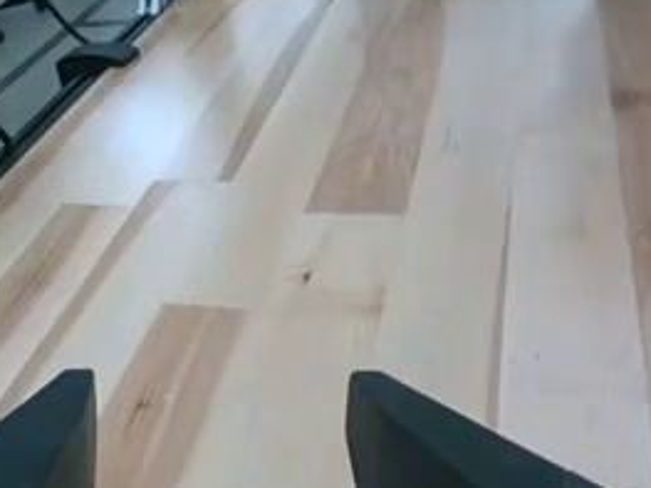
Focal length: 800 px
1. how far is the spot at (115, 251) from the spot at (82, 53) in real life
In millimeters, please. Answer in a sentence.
The segment joining the spot at (82, 53) and the spot at (115, 251) has a length of 263 mm.
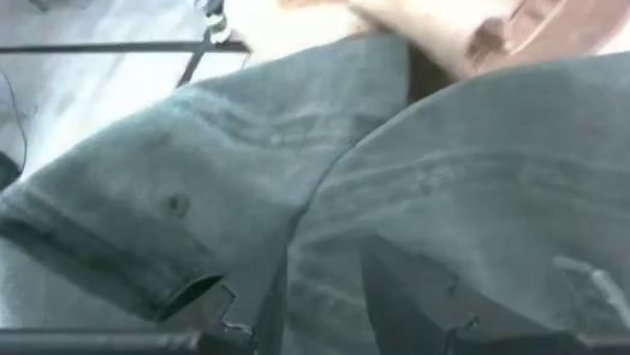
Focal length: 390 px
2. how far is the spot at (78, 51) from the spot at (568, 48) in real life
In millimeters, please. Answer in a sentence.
The segment joining the spot at (568, 48) and the spot at (78, 51) has a length of 2758 mm.
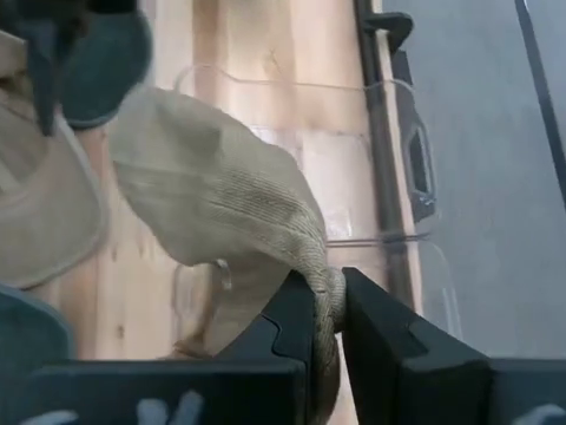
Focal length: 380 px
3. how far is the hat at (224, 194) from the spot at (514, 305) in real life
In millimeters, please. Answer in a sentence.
The segment joining the spot at (514, 305) and the hat at (224, 194) has a length of 1674 mm.
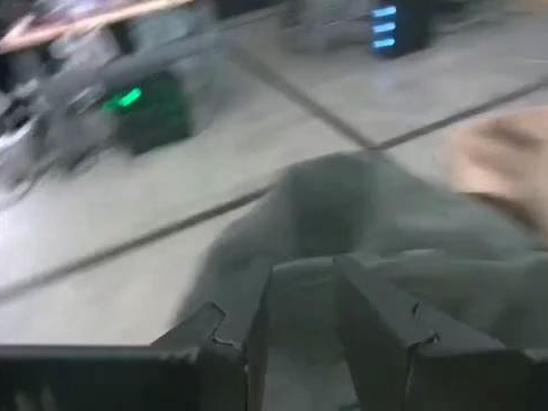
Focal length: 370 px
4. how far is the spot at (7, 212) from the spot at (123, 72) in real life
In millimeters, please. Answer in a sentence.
The segment joining the spot at (123, 72) and the spot at (7, 212) has a length of 1131 mm.
